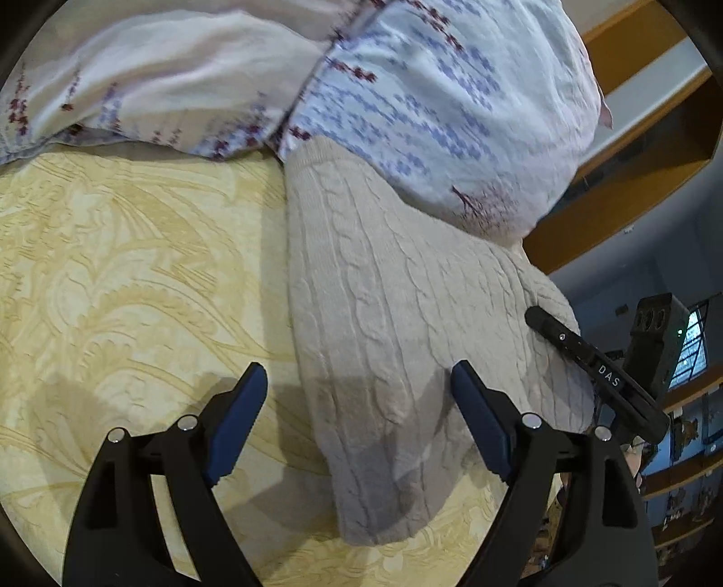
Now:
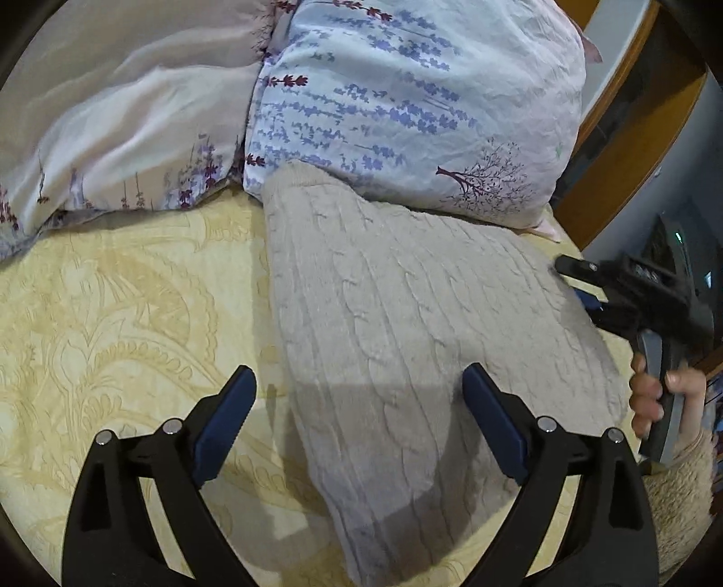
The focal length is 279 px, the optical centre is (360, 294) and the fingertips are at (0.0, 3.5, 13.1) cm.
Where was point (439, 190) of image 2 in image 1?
[447, 205]
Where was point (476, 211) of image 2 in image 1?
[469, 230]
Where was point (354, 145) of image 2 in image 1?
[394, 148]
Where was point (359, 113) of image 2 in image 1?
[408, 122]
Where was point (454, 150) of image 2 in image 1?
[470, 175]
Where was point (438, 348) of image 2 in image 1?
[431, 333]
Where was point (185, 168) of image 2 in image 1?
[232, 120]
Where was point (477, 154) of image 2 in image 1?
[486, 183]
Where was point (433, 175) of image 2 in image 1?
[446, 191]
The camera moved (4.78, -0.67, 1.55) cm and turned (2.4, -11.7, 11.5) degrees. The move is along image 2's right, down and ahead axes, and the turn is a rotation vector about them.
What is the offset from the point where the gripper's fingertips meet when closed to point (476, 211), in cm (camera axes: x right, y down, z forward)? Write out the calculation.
Match in image 1: (469, 230)
Lens distortion: too large to triangulate
Estimated depth ≈ 26.5 cm
Right of the camera ≈ 12.2 cm
Down from the camera ≈ -8.7 cm
Offset = (right, down, depth) − fingertips = (12.2, -8.7, 26.5) − (0.0, 3.5, 13.1) = (12.2, -12.2, 13.4) cm
Would the fingertips close on that exact spot? no
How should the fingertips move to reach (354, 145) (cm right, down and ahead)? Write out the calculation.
Match in image 1: (394, 148)
Lens distortion: large, but it has little effect on this depth
With the camera's turn undone = (394, 148) rotated by (-2.4, 11.7, -11.5) degrees = (423, 148)
Disparity in x = 423 − 354 = 69 px
Pixels from centre = 423 − 360 = 63 px
Depth = (focal length × move right − pixels from centre × move ahead) / disparity = (279 × 4.78 − 63 × 1.55) / 69 = (1333.62 − 97.65) / 69 = 1235.97 / 69 = 17.9 cm
Right of the camera ≈ -0.5 cm
Down from the camera ≈ -10.8 cm
Offset = (right, down, depth) − fingertips = (-0.5, -10.8, 17.9) − (0.0, 3.5, 13.1) = (-0.5, -14.3, 4.8) cm
Would the fingertips close on that exact spot? no
